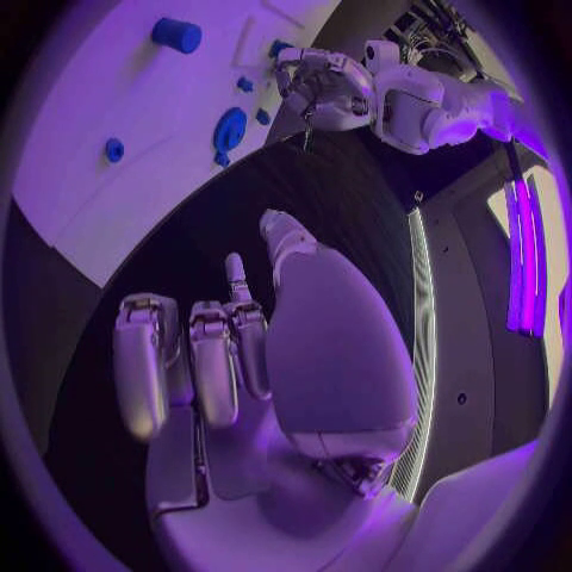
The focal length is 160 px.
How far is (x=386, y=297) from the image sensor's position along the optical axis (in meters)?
1.080

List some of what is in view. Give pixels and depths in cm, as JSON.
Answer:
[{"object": "disc", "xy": [228, 130], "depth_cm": 17.6}]

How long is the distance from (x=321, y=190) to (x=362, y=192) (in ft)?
2.010

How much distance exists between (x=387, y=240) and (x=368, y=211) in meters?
0.296

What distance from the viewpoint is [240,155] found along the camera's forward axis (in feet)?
0.908

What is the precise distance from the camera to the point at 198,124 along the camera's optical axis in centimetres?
13.6

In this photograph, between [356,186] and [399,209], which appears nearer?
[356,186]

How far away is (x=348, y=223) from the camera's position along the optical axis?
1.075 m

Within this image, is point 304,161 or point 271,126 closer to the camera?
point 271,126

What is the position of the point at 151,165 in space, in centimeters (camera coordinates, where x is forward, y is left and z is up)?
(11.6, 13.6, 10.1)

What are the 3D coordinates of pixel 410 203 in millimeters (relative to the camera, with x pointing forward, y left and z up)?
(1876, -1969, 1014)

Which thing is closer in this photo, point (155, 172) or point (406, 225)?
point (155, 172)

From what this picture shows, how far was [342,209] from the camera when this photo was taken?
1086 mm

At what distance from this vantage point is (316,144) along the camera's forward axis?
1180 millimetres

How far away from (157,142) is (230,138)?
109mm

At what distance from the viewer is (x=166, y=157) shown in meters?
0.129

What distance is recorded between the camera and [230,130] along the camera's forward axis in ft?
0.584

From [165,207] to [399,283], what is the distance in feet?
5.306
